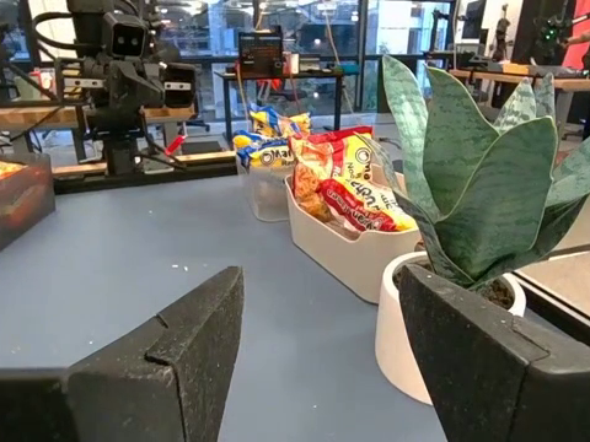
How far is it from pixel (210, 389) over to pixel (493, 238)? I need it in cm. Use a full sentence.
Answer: A straight line from pixel (210, 389) to pixel (493, 238) would be 17.6 cm long.
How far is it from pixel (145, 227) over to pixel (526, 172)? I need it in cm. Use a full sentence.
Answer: A straight line from pixel (145, 227) to pixel (526, 172) would be 44.6 cm long.
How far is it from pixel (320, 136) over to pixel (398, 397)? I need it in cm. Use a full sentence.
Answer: A straight line from pixel (320, 136) to pixel (398, 397) would be 29.7 cm long.
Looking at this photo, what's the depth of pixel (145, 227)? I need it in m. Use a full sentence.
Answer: The range from the camera to pixel (145, 227) is 0.513 m.
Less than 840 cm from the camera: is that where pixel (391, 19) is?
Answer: yep
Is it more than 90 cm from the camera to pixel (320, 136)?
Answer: nope
